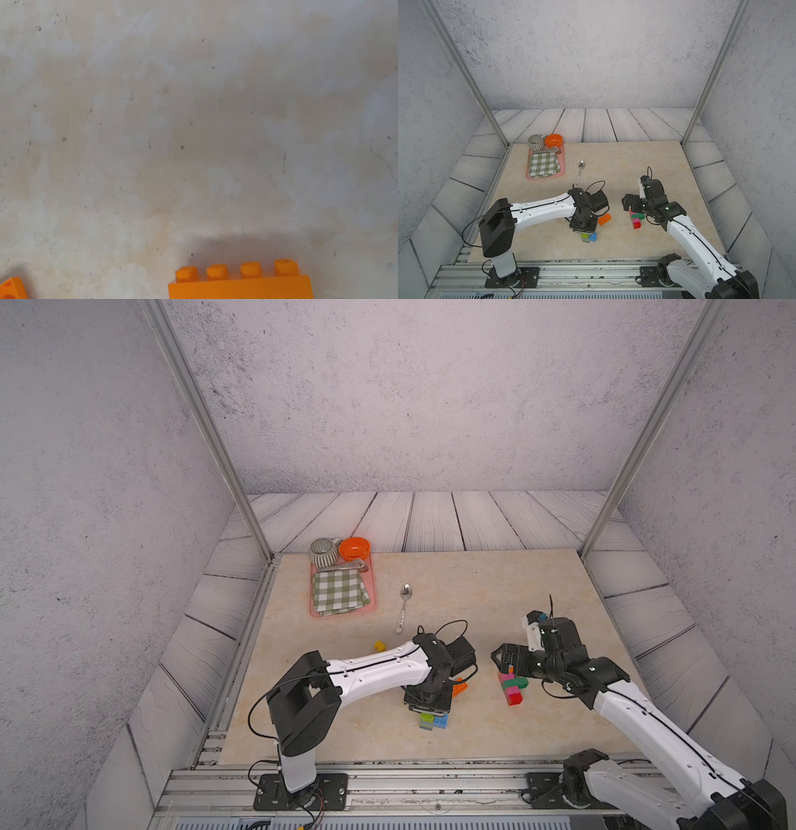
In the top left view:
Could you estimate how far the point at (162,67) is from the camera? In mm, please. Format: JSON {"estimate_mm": 237}
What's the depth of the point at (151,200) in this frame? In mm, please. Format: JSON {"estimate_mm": 223}
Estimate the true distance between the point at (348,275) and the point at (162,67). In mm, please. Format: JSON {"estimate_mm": 146}
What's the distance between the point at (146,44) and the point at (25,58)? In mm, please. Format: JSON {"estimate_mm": 93}
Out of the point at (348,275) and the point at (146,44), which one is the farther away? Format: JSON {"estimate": "point at (146,44)"}
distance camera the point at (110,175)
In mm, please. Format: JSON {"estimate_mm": 228}
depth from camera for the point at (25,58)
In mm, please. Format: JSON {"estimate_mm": 250}
